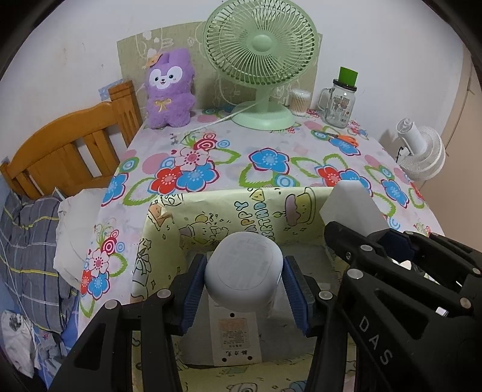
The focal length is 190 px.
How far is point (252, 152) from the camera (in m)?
0.350
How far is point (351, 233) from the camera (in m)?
0.096
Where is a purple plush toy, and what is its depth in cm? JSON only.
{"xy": [169, 77], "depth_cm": 33.6}
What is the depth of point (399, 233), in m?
0.088
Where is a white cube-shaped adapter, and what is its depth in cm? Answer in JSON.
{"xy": [243, 268], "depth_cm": 10.2}
